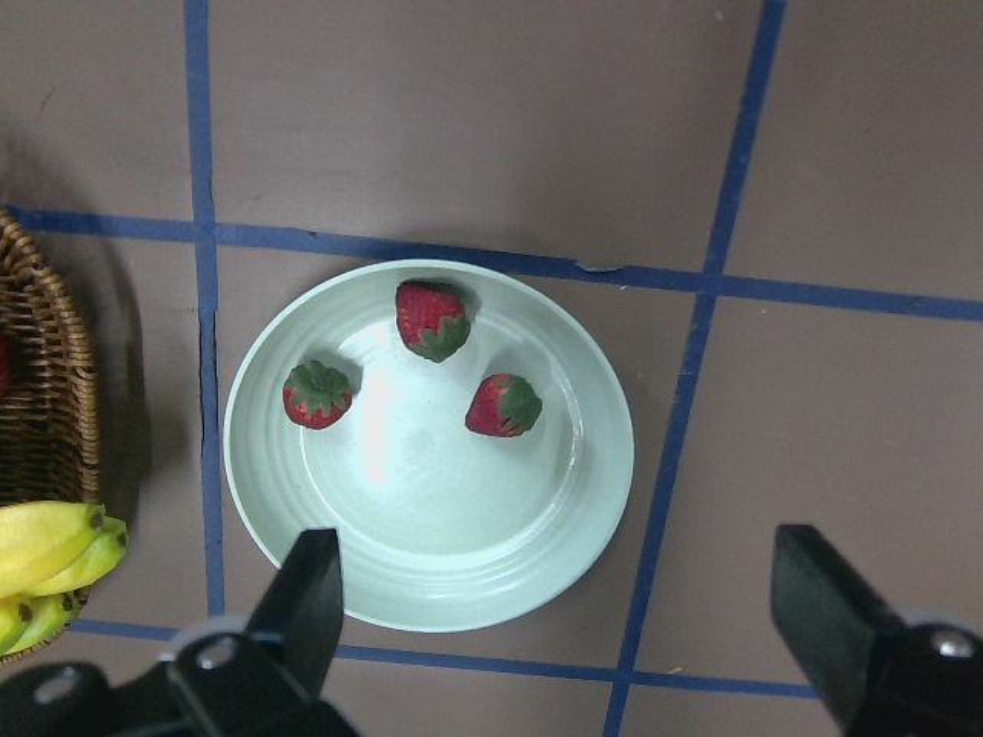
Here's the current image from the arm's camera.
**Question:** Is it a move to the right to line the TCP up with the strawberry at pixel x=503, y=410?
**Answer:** No

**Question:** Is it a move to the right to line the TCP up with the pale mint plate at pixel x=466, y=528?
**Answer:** No

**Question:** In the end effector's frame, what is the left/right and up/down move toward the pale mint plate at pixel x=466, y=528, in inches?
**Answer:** Left by 1.4 inches, then down by 3.6 inches

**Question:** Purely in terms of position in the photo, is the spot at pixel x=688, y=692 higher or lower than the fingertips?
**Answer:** Lower

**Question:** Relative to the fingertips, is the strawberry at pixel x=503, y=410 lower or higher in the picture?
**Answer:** Higher

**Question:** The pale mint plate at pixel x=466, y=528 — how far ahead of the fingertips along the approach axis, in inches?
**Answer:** 8.1 inches

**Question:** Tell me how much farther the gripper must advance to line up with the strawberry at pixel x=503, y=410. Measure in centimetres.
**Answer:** 16.7 centimetres

